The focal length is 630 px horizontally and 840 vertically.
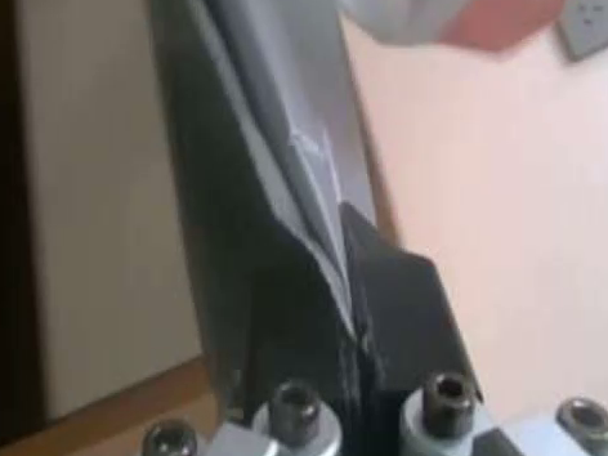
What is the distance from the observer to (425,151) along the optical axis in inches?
24.69

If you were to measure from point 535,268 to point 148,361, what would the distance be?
16.06 inches

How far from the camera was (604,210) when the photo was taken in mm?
582

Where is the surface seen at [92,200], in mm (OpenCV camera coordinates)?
(-107, -10, 309)

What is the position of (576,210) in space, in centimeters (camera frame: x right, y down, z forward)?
(25.0, -1.2, 58.6)

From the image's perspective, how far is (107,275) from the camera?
0.296m

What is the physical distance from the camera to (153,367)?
0.910 feet

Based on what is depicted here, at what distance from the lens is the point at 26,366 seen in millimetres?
615

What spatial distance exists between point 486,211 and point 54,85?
0.409m

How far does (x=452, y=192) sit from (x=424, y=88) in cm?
9.2

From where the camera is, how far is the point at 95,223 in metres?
0.305

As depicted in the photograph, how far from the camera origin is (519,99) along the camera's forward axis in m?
0.627

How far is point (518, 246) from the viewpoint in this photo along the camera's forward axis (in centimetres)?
58.4

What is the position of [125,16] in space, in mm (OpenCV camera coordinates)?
(-98, -87, 338)

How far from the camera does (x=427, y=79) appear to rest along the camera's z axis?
0.650 metres

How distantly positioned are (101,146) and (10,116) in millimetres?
467

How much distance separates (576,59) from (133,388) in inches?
20.63

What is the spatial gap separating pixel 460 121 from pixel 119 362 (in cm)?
44.1
